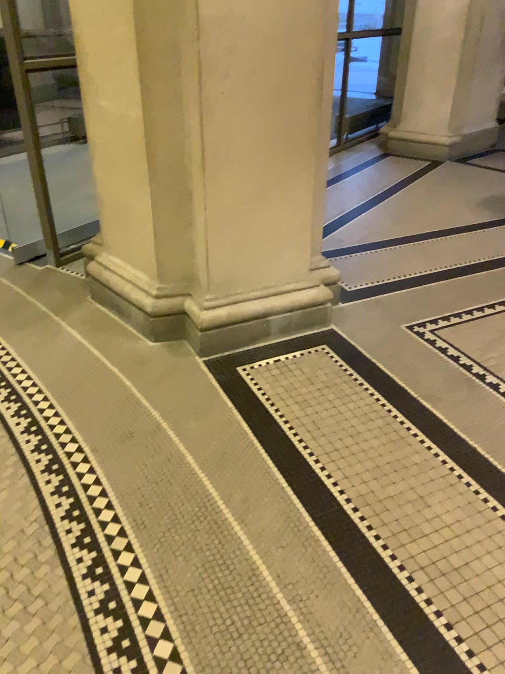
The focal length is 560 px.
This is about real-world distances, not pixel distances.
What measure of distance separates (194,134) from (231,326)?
2.87 feet

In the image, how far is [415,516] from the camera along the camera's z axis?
181cm

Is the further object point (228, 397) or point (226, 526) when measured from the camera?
point (228, 397)

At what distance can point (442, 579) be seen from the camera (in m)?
1.61

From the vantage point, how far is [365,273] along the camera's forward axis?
3.44m

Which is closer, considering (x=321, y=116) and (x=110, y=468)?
(x=110, y=468)

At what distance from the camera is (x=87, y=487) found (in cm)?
190

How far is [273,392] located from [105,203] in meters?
1.32

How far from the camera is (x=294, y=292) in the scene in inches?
108

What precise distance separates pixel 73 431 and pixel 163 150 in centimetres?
122

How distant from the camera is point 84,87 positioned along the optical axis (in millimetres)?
2627

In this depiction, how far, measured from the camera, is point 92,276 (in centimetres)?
311

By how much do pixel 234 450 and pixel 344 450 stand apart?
41cm

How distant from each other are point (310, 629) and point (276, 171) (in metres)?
1.77

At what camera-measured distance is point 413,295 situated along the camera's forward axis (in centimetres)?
320

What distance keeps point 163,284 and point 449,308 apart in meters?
1.56

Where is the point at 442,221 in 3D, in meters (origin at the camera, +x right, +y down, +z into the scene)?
(1.47, -0.83, 4.29)

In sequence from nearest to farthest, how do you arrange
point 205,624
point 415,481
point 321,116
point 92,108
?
1. point 205,624
2. point 415,481
3. point 321,116
4. point 92,108

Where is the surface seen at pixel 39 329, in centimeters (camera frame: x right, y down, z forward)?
(-108, 0, 285)

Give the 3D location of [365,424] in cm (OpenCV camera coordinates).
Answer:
(45, 37, 220)

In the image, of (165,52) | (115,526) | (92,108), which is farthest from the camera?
(92,108)

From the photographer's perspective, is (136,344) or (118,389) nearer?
(118,389)

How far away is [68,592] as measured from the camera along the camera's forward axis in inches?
61.5
